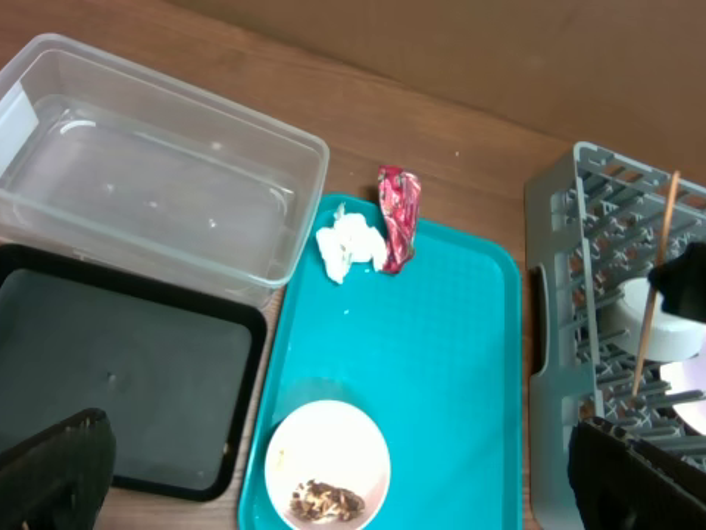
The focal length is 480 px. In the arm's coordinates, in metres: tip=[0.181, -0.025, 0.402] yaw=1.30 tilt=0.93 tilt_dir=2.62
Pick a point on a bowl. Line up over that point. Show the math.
Bowl: at (328, 448)
Going straight down, the gripper lands at: (199, 473)
Offset right in the picture ≈ 0.121 m
Offset up in the picture ≈ 0.026 m
Picture right, in the arm's axes = (cos(yaw), sin(yaw)) = (cos(1.30), sin(1.30)) = (0.267, 0.964)
Picture up, in the arm's axes = (-sin(yaw), cos(yaw)) = (-0.964, 0.267)
Move = offset right × picture right + offset up × picture up = 0.121 × (0.267, 0.964) + 0.026 × (-0.964, 0.267) = (0.007, 0.124) m
New position = tip + move = (0.181, -0.025) + (0.007, 0.124) = (0.188, 0.099) m
Length of the move = √(0.007² + 0.124²) = 0.124 m
Lined up already (within 0.02 m)? 0.124 ≥ 0.02, so no
